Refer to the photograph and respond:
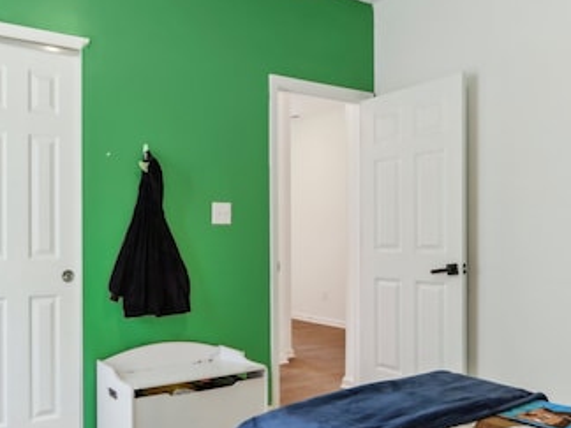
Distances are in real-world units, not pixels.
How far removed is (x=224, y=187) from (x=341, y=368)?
6.86ft

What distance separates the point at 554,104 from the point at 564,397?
1471mm

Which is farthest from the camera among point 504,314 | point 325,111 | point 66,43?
point 325,111

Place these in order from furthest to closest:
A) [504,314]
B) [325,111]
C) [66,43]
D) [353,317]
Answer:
1. [325,111]
2. [353,317]
3. [504,314]
4. [66,43]

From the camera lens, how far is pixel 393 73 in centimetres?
378

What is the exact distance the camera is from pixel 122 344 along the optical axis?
2690 millimetres

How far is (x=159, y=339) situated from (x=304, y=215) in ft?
15.3

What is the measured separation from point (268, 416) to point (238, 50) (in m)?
2.30

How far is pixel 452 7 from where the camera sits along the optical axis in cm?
344

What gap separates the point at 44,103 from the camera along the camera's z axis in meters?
2.52

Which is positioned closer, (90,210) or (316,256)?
(90,210)

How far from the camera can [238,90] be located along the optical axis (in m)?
3.20

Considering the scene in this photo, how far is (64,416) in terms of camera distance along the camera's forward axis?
98.0 inches

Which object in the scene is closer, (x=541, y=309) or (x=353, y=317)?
(x=541, y=309)

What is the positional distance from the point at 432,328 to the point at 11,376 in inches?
89.9

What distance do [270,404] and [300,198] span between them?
14.3ft

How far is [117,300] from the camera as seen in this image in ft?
8.76

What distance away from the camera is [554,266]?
2.95 meters

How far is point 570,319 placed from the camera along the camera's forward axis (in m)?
2.89

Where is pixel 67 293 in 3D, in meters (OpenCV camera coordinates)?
(-1.07, 0.39, 2.53)

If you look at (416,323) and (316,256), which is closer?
(416,323)

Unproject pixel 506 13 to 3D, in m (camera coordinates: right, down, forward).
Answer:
(1.17, -1.08, 3.19)

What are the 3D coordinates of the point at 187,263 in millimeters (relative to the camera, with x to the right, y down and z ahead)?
(-547, 274, 2950)
